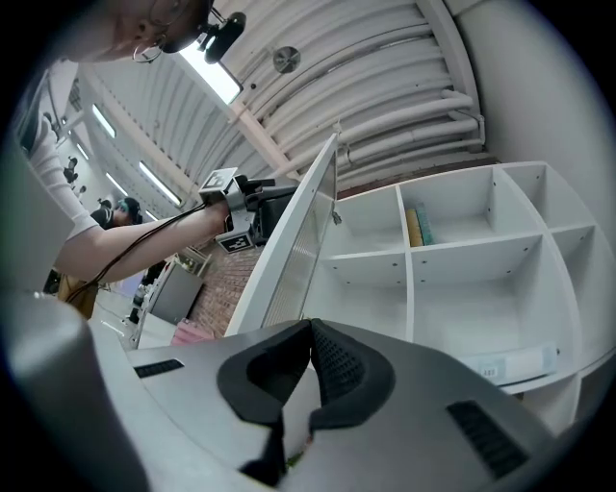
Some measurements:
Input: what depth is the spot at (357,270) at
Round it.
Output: Somewhere near 51 cm.
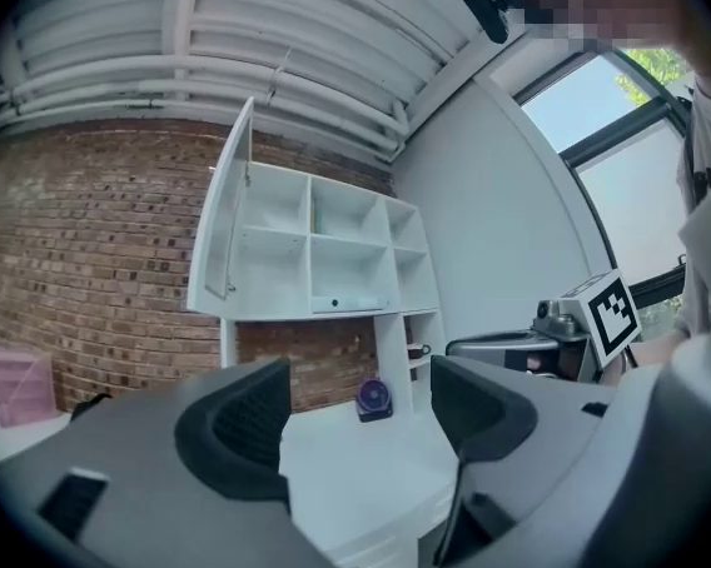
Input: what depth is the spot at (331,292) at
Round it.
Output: Somewhere near 102 cm.
